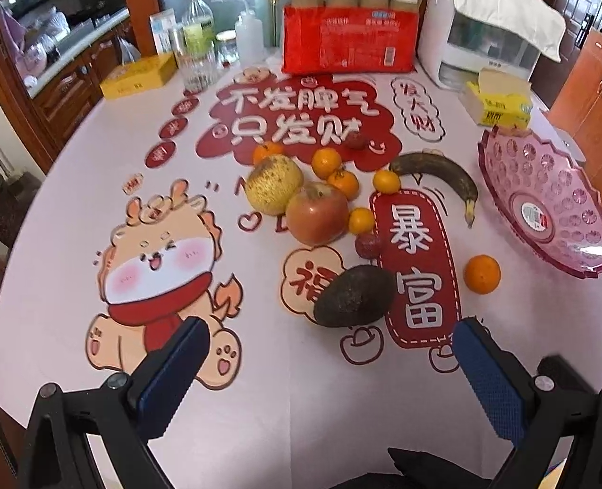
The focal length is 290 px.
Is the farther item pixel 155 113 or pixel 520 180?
pixel 155 113

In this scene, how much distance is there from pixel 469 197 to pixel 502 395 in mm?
347

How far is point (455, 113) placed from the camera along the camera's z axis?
47.1 centimetres

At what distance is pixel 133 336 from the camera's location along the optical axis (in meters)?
0.281

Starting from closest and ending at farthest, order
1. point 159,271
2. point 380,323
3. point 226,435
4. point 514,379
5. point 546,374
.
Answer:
point 514,379, point 546,374, point 226,435, point 380,323, point 159,271

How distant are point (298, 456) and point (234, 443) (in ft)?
0.205

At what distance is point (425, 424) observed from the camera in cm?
23.0

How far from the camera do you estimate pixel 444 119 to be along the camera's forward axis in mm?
458

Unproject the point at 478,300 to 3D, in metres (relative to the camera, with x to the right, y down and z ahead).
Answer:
(0.207, 0.068, 0.291)

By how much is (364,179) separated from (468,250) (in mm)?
168

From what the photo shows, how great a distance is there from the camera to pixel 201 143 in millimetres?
427

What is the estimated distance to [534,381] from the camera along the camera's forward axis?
58 millimetres

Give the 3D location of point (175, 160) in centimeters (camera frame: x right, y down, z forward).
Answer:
(-19.9, -12.9, 41.2)

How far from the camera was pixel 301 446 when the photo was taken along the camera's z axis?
8.97 inches

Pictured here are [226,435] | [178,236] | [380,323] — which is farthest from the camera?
[178,236]

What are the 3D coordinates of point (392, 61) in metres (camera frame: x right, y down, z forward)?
(0.187, -0.391, 0.508)

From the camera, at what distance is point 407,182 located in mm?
378

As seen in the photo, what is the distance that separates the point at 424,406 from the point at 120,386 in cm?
27.4

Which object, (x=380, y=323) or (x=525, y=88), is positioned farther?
(x=525, y=88)

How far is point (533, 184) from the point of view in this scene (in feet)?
1.200

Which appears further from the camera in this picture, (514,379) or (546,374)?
(546,374)

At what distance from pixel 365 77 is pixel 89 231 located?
0.587 metres

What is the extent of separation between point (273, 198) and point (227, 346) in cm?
16.4
